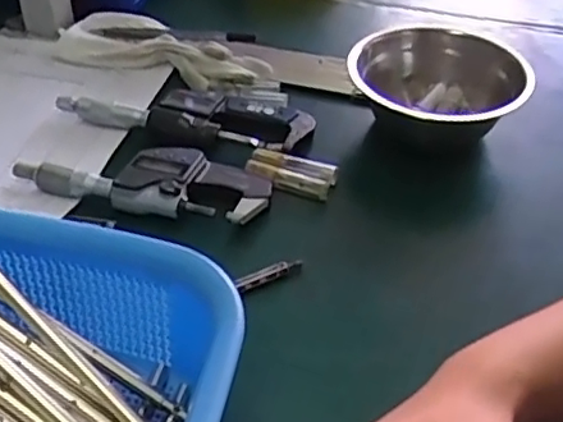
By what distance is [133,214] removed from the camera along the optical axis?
0.442 m

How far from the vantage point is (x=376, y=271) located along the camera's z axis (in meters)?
0.439

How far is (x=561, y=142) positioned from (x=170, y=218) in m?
0.289

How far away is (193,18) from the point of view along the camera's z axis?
0.698 metres

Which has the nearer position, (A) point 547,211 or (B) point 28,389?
(B) point 28,389

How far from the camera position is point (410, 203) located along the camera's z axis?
19.09 inches

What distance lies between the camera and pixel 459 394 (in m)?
0.274

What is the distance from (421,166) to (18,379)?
0.987 ft

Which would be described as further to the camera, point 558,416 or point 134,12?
point 134,12

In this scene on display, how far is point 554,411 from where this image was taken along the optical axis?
30.5cm

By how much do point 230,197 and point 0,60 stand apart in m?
0.257

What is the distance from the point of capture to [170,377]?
35.3 cm

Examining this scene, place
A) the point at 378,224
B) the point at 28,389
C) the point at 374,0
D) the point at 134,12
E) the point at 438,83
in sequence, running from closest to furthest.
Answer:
the point at 28,389 < the point at 378,224 < the point at 438,83 < the point at 134,12 < the point at 374,0

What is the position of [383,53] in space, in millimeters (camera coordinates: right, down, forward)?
(75, -117, 527)

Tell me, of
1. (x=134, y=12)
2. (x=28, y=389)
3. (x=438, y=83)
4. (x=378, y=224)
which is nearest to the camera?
(x=28, y=389)

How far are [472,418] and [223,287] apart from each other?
11.7 cm

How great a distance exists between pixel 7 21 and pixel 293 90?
0.837 feet

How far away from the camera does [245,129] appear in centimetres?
49.6

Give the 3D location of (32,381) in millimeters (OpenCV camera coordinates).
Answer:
(-106, 73, 308)

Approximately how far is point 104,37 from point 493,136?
311mm

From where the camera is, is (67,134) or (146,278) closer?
(146,278)

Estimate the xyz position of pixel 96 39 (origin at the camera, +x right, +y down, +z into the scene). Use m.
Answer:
(-0.146, -0.136, 0.570)

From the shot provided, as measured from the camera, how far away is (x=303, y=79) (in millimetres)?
555
